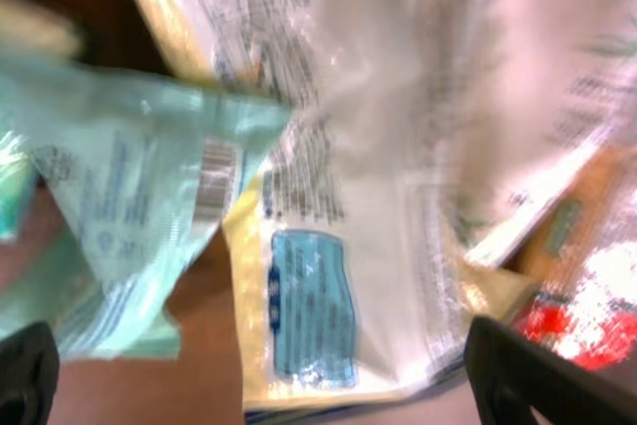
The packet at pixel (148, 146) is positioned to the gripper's left.
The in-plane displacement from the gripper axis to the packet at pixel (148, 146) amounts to 3 cm to the left and 3 cm up.
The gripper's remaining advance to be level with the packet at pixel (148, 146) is 4 cm.
